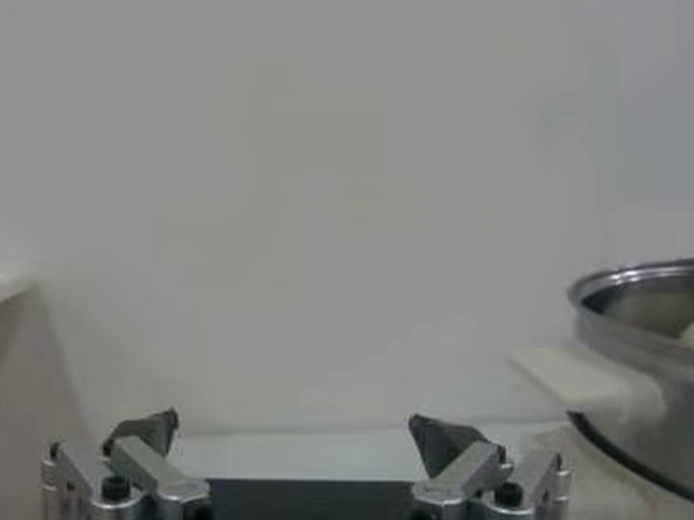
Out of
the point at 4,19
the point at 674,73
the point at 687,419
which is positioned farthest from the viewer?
the point at 674,73

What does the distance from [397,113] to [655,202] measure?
29.1 cm

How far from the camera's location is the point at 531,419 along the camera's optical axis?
706 millimetres

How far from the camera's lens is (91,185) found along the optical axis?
0.640 m

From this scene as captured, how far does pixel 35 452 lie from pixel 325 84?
55.5cm

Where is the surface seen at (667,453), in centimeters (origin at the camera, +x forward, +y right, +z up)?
(29.9, 15.1, -9.2)

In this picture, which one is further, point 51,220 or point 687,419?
point 51,220

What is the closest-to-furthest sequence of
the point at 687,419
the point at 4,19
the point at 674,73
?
the point at 687,419
the point at 4,19
the point at 674,73

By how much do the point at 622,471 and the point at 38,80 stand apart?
2.108 ft

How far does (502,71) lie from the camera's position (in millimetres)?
652

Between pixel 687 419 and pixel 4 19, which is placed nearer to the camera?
pixel 687 419

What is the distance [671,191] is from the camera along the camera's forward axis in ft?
2.230

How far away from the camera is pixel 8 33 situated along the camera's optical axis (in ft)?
2.009

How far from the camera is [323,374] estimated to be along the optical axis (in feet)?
2.252

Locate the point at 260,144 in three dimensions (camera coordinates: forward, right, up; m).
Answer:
(0.646, -0.096, 0.126)

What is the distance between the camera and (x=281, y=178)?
65.2 centimetres

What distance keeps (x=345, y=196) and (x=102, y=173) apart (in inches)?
10.67

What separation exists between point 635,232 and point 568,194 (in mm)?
84

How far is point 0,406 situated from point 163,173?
0.350m

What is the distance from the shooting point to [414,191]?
664mm

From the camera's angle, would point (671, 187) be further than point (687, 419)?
Yes

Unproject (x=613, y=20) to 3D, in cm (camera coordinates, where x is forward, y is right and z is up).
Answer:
(65.1, 26.9, 24.4)

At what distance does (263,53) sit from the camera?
63.3 centimetres
